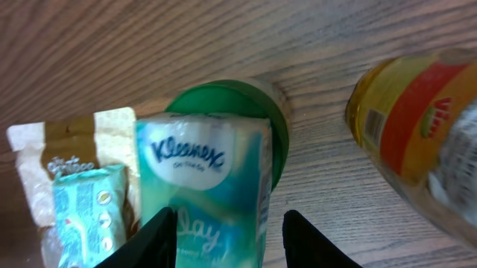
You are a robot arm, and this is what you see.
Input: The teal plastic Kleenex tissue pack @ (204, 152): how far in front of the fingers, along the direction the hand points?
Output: 0.8 centimeters
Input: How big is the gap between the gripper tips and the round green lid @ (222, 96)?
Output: 5.4 centimeters
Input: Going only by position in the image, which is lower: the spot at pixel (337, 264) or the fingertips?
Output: the spot at pixel (337, 264)
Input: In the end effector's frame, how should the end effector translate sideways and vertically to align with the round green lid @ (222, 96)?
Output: left 0.6 centimeters; up 4.1 centimeters
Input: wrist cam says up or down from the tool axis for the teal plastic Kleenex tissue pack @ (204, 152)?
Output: up
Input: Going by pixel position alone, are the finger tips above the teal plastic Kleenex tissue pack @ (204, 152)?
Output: no
